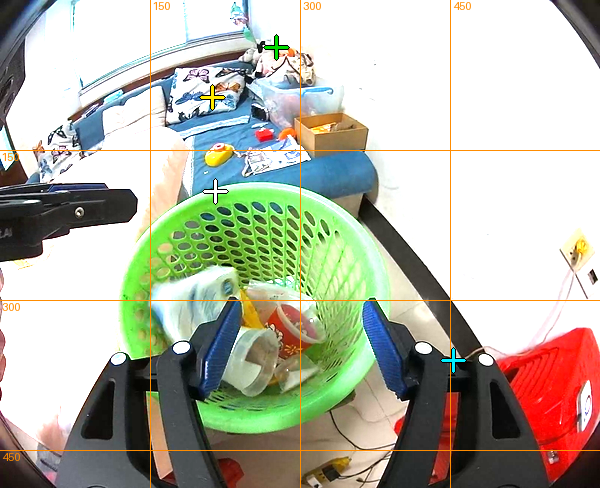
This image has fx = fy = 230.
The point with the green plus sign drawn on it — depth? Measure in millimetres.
1282 millimeters.
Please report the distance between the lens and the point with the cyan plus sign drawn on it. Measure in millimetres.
67 millimeters.
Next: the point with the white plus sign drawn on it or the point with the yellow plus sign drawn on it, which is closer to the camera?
The point with the white plus sign drawn on it.
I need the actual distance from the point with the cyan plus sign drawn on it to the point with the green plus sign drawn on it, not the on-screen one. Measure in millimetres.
1968 millimeters.
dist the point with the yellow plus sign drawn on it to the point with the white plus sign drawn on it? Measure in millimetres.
1584 millimeters.
